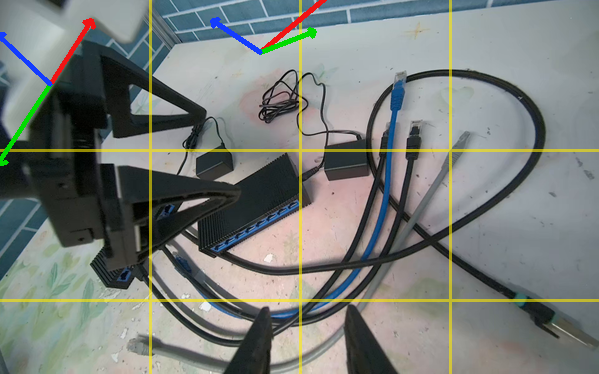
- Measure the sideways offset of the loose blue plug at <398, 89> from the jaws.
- Right by 11.2 centimetres.
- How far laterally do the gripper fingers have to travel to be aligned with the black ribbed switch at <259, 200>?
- Left by 5.2 centimetres.
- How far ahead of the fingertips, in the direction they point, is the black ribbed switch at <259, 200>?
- About 16.2 centimetres.
